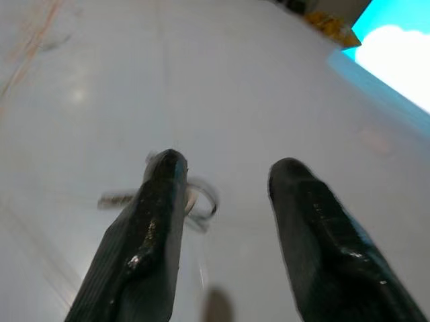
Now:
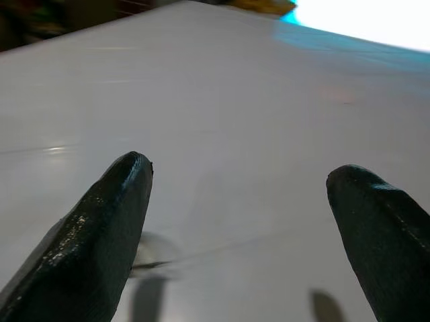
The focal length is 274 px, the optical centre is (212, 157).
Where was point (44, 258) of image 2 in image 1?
on the gripper
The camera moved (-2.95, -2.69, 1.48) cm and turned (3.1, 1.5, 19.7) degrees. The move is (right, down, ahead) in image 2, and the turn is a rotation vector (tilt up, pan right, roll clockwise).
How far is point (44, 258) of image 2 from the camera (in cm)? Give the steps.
Match in image 1: it moves with the camera, so can't triangulate
Depth by eye: about 5.6 cm
